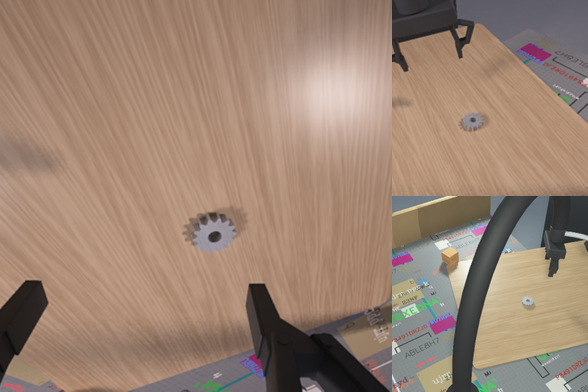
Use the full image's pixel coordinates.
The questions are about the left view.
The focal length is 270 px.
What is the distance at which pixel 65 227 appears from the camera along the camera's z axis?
0.223 metres

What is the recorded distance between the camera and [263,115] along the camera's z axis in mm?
203

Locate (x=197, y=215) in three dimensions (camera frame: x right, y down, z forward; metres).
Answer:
(0.000, 0.017, 0.241)

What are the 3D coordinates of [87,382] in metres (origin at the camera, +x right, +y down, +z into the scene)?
(-0.143, 0.242, 0.351)

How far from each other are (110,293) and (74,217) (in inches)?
3.85

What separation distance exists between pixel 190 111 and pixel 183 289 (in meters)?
0.187

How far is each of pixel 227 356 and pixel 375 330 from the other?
0.235 m

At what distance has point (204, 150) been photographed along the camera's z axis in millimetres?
209

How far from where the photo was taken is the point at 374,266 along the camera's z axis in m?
0.328

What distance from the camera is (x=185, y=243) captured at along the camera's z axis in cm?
25.6

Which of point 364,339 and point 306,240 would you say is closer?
point 306,240

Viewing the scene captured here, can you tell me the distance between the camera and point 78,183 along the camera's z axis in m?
0.205

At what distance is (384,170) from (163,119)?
0.208 meters

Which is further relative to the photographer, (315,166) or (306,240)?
(306,240)

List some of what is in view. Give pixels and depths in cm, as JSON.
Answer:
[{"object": "gear", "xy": [217, 239], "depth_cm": 25.1}]

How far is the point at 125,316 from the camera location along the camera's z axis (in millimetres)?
295

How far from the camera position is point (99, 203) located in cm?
21.6
